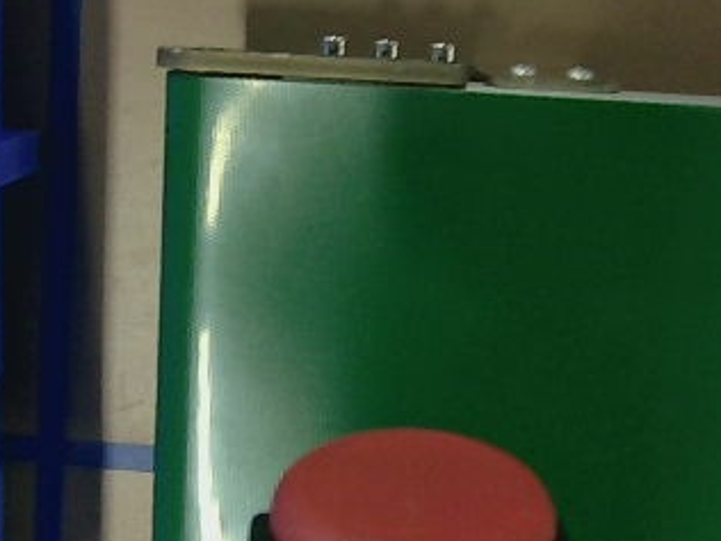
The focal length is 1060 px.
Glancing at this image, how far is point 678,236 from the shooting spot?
0.279 meters

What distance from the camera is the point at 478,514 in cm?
14.6

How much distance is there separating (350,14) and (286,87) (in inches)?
2.92

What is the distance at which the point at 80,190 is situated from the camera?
354mm

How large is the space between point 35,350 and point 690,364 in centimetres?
21.7

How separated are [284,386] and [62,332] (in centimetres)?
11.0

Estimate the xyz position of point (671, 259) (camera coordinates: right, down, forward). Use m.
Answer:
(0.082, -0.003, 0.281)

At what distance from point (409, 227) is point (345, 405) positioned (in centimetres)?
5.3

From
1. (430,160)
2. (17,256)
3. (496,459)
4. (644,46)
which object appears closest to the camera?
(496,459)

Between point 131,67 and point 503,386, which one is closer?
point 503,386

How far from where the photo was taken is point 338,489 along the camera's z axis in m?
0.152

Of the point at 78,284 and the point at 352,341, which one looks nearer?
the point at 352,341

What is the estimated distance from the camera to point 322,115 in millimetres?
274

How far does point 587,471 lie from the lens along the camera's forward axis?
11.62 inches

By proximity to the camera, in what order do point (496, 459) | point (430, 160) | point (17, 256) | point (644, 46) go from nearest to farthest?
point (496, 459) → point (430, 160) → point (644, 46) → point (17, 256)

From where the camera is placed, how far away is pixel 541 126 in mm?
273

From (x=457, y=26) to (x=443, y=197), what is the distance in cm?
8.2

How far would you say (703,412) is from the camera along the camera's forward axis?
0.291m

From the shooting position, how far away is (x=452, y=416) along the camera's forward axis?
0.962ft

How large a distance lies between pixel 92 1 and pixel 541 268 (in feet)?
0.560

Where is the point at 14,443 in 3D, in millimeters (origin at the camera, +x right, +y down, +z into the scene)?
(-122, 61, 377)

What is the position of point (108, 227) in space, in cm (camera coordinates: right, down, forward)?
(-8.5, -1.5, 35.7)
